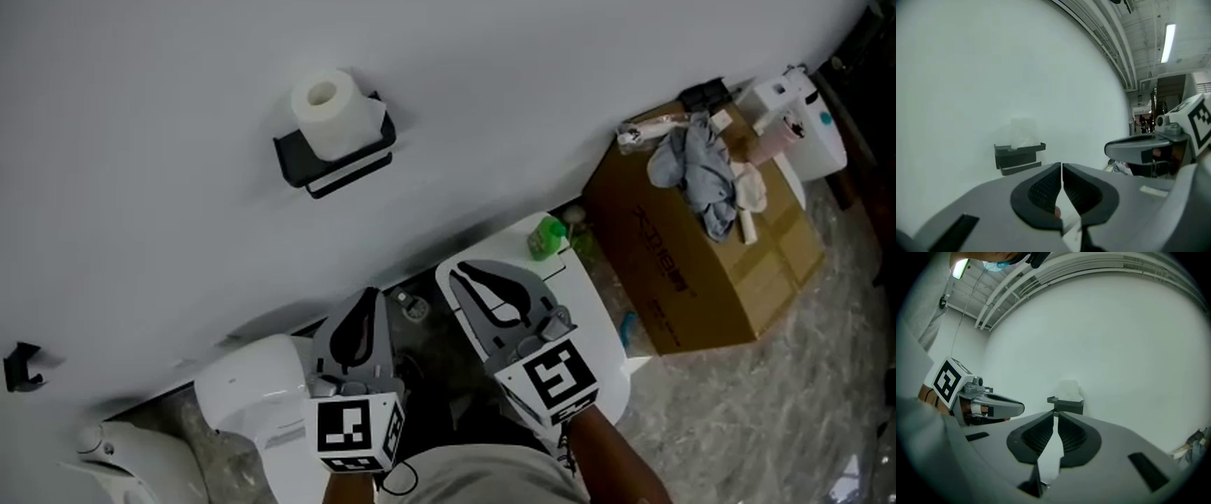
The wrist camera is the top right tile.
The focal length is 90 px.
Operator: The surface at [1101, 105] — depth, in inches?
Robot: 36.4 inches
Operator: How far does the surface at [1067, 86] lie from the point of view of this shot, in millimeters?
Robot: 560 millimeters
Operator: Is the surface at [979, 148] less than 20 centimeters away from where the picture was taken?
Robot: No
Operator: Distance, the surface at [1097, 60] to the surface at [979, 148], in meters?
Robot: 1.511 meters
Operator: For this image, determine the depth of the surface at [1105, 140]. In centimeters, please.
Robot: 96.0 centimeters
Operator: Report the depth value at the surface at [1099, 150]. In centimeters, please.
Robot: 84.4 centimeters
